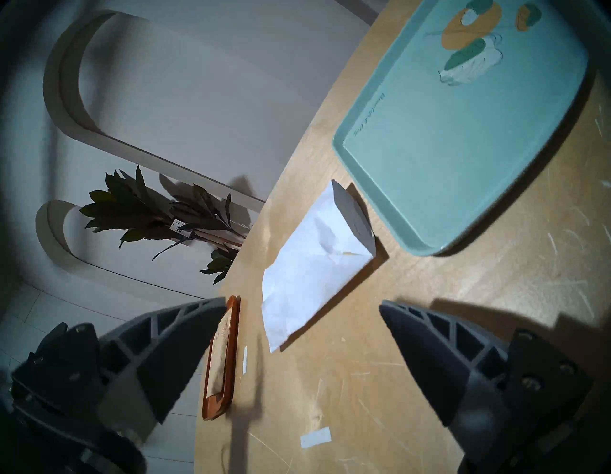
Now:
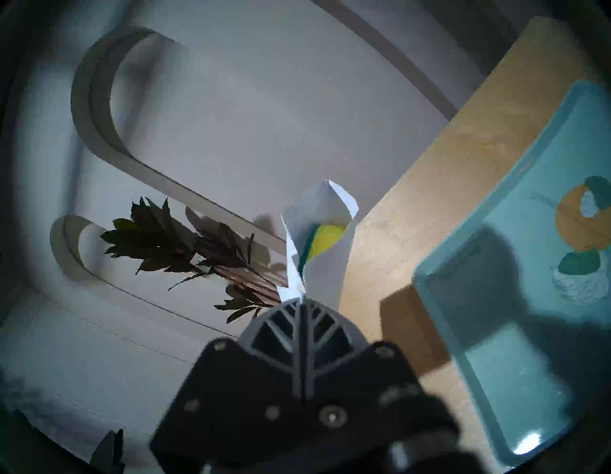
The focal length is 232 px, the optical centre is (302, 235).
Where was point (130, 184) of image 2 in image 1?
[103, 160]
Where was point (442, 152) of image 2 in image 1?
[366, 45]
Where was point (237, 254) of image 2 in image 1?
[216, 216]
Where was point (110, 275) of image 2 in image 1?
[97, 255]
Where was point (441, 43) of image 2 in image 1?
out of view
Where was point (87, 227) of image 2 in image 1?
[70, 211]
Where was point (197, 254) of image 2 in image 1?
[176, 220]
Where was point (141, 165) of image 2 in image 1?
[113, 140]
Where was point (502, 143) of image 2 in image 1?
[407, 17]
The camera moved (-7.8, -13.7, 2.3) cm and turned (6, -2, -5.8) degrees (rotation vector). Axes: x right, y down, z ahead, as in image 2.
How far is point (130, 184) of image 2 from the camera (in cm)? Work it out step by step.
Same point in image 1: (103, 160)
Lens distortion: too large to triangulate
Depth: about 130.4 cm
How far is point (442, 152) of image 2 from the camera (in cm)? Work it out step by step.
Same point in image 1: (366, 45)
Lens distortion: too large to triangulate
Depth: about 35.7 cm
